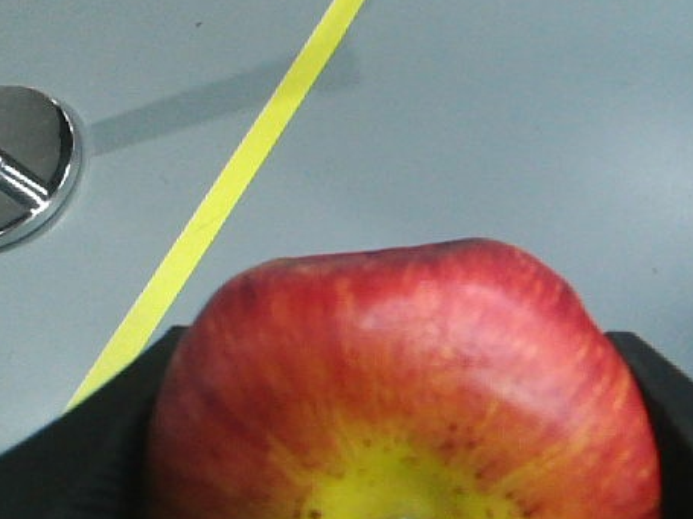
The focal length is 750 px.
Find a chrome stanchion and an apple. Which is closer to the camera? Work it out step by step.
Chrome stanchion: pixel (0, 149), depth ≈ 127.9 cm
Apple: pixel (402, 416), depth ≈ 8.6 cm
Depths: 8.6 < 127.9
Answer: apple
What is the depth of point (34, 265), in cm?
123.9
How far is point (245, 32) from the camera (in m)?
1.40
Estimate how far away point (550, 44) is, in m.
1.32
